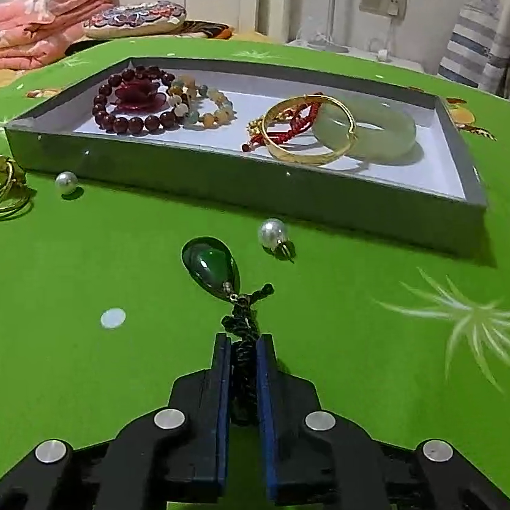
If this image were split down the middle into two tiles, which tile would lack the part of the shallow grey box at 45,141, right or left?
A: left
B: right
B
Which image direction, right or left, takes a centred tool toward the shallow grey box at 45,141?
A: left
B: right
A
